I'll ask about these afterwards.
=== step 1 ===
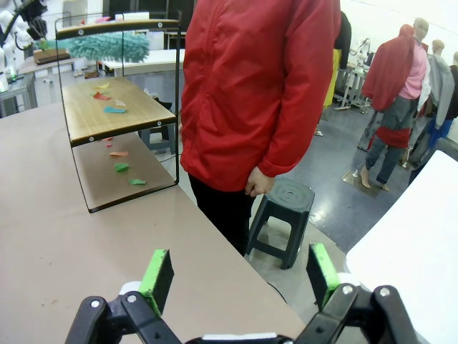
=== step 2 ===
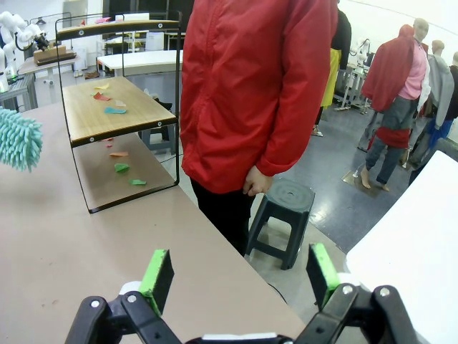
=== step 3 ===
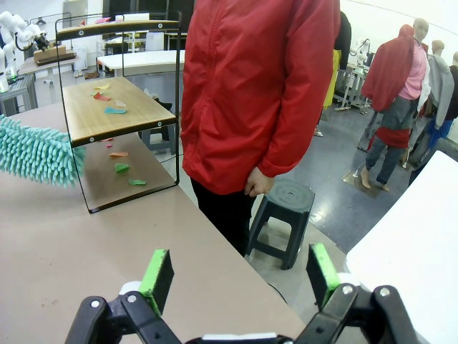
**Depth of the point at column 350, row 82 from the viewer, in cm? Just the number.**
412

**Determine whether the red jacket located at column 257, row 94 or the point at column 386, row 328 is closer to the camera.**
point at column 386, row 328

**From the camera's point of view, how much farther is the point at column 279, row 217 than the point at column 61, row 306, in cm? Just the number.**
98

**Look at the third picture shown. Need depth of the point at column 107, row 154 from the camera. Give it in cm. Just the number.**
65

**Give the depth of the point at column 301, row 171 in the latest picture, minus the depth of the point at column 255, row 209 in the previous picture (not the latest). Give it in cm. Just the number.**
48

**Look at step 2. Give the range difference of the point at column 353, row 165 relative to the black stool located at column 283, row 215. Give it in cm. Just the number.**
125

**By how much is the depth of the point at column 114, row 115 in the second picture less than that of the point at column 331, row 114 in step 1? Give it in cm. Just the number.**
333

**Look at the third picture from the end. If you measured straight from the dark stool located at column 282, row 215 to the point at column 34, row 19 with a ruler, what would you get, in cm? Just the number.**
135

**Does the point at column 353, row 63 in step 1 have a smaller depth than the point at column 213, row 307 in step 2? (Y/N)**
N

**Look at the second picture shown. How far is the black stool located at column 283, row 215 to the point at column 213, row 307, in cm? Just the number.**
97

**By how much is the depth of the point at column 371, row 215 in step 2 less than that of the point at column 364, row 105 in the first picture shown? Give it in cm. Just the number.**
241

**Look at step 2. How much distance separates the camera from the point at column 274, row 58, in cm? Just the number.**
52

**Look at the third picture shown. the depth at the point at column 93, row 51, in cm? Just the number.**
458

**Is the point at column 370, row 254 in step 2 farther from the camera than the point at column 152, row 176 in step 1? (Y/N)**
N

